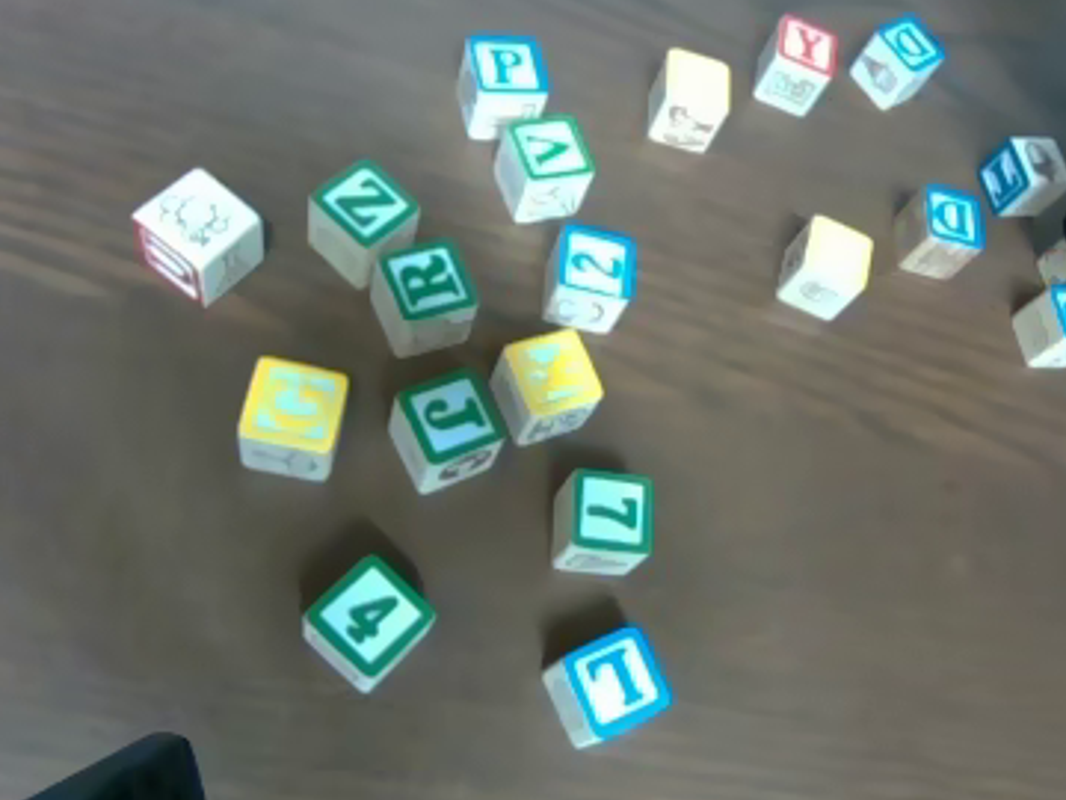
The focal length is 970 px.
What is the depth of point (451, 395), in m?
0.343
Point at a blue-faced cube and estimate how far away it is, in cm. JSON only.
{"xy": [590, 262], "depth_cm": 38.2}
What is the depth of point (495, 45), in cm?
40.6
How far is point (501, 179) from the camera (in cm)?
40.9
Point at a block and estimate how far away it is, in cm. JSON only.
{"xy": [196, 226], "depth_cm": 33.4}
